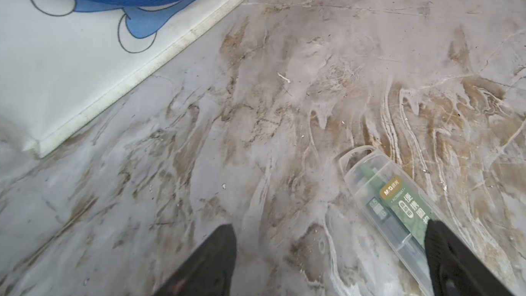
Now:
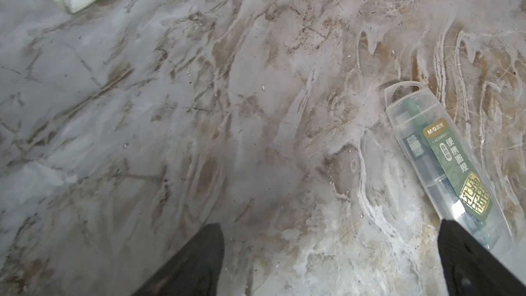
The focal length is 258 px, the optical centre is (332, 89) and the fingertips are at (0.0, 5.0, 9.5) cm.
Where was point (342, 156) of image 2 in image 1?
[309, 238]
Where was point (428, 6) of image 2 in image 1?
[367, 74]
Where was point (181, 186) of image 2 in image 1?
out of view
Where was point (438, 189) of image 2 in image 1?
[408, 250]
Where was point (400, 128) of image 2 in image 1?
[361, 194]
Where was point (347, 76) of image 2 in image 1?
[304, 155]
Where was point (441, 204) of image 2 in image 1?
[415, 266]
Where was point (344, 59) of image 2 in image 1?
[298, 140]
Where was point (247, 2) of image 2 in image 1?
[204, 110]
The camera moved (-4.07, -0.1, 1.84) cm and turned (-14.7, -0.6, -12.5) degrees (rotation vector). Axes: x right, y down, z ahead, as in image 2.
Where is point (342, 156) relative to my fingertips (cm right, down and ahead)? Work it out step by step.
Same point in image 1: (309, 238)
Lens distortion: small
Corrected for the turn = (309, 238) rotated by (14.7, 0.6, 12.5) degrees = (292, 153)
Disparity in x = 292 − 342 = -50 px
Pixels from centre = 292 − 332 = -40 px
Depth = (focal length × move right − pixels from centre × move ahead) ÷ disparity = (258 × (-4.07) − (-40) × 1.84) ÷ (-50) = (-1050.06 − (-73.6)) ÷ (-50) = -976.46 ÷ (-50) = 19.5 cm
Right of the camera ≈ 0.8 cm
Down from the camera ≈ 4.7 cm
Offset = (right, down, depth) − fingertips = (0.8, 4.7, 19.5) − (0.0, 5.0, 9.5) = (0.8, -0.3, 10.0) cm
Is that point where the fingertips would close? no
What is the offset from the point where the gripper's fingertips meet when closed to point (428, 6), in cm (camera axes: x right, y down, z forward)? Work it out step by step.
Same point in image 1: (367, 74)
Lens distortion: small
Corrected for the turn = (367, 74) rotated by (14.7, 0.6, 12.5) degrees = (381, 14)
Disparity in x = 381 − 428 = -47 px
Pixels from centre = 381 − 332 = 49 px
Depth = (focal length × move right − pixels from centre × move ahead) ÷ disparity = (258 × (-4.07) − 49 × 1.84) ÷ (-47) = (-1050.06 − 90.16) ÷ (-47) = -1140.22 ÷ (-47) = 24.3 cm
Right of the camera ≈ 9.0 cm
Down from the camera ≈ -7.4 cm
Offset = (right, down, depth) − fingertips = (9.0, -7.4, 24.3) − (0.0, 5.0, 9.5) = (9.0, -12.4, 14.8) cm
Is that point where the fingertips would close? no
